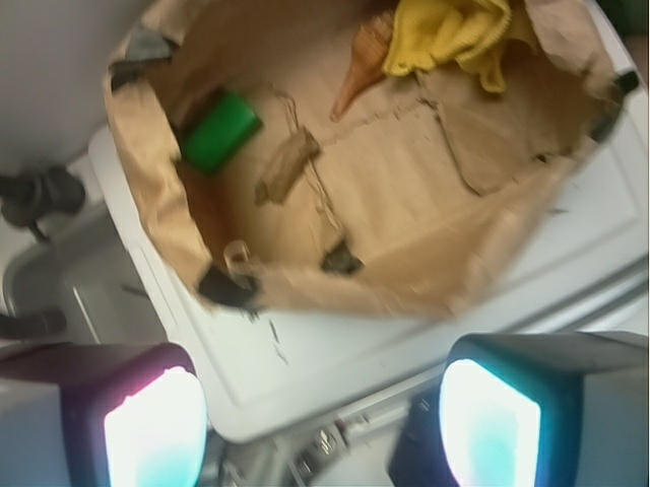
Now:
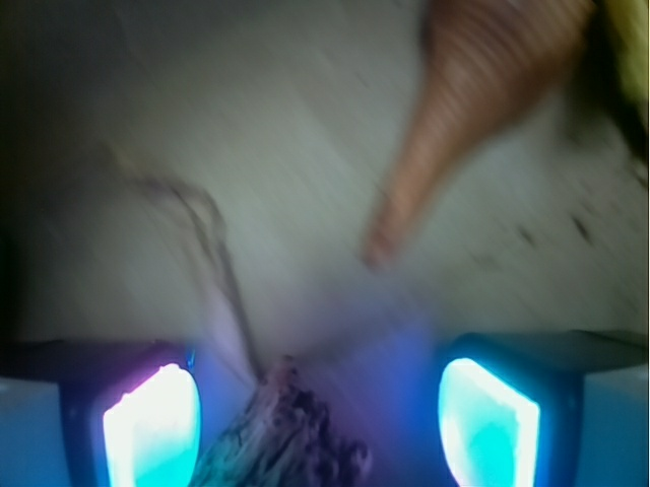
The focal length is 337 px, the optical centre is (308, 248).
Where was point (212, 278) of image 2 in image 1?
[291, 119]
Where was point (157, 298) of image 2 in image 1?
[278, 123]
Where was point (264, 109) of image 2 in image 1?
[308, 77]
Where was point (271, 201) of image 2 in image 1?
[307, 101]
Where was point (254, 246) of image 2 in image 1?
[302, 112]
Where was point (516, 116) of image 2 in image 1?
[370, 80]
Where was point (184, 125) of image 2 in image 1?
[288, 80]
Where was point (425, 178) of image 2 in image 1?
[346, 96]
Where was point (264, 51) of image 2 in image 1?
[310, 61]
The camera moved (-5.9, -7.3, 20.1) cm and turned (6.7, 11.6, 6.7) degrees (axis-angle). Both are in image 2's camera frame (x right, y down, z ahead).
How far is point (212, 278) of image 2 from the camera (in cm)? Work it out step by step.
Same point in image 1: (291, 119)
Lens distortion: small
Corrected for the turn = (291, 119) rotated by (-6.7, -11.6, -6.7) degrees = (210, 166)
Disparity in y = 166 - 278 = -112 px
Pixels from centre = 166 - 248 = -82 px
Depth = (focal length × move down - pixels from centre × move ahead) / disparity = (337 × (-7.3) - (-82) × 20.1) / (-112) = (-2460.1 - (-1648.2)) / (-112) = -811.9 / (-112) = 7.2 cm
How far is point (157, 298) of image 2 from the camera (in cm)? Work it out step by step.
Same point in image 1: (278, 123)
Lens distortion: small
Corrected for the turn = (278, 123) rotated by (-6.7, -11.6, -6.7) degrees = (197, 170)
Disparity in y = 170 - 298 = -128 px
Pixels from centre = 170 - 248 = -78 px
Depth = (focal length × move down - pixels from centre × move ahead) / disparity = (337 × (-7.3) - (-78) × 20.1) / (-128) = (-2460.1 - (-1567.8)) / (-128) = -892.3 / (-128) = 7.0 cm
